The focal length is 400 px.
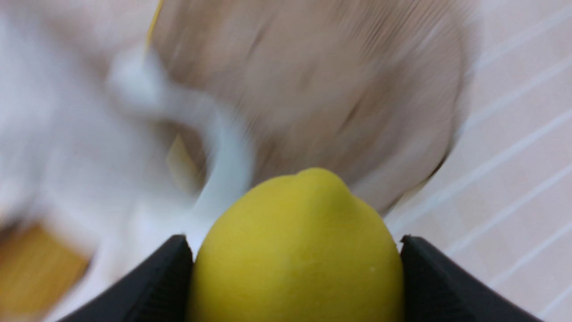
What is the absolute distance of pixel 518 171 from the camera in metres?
0.399

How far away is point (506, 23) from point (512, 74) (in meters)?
0.056

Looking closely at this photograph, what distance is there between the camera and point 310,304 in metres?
0.094

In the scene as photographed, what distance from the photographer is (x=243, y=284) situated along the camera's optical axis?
96 millimetres

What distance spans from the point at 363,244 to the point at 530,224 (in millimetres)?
356

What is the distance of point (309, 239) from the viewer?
100 millimetres

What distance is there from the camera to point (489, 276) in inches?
14.60

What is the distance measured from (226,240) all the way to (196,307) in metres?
0.018

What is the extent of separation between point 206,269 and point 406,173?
0.290 metres

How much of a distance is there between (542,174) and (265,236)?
1.298 ft

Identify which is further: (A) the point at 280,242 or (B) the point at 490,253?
(B) the point at 490,253

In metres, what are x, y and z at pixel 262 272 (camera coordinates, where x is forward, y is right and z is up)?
(0.096, -0.006, -0.025)

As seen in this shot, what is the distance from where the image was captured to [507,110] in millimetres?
413

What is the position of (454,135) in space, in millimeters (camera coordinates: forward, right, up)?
(397, 163, 30)

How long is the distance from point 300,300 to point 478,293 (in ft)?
0.125

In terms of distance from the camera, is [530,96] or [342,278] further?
[530,96]

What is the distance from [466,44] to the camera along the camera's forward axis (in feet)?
1.375

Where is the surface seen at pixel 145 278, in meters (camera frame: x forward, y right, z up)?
(0.090, -0.031, -0.025)

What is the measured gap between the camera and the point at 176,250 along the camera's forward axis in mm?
103

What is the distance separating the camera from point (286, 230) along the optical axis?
0.332ft

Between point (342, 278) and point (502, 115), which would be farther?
point (502, 115)
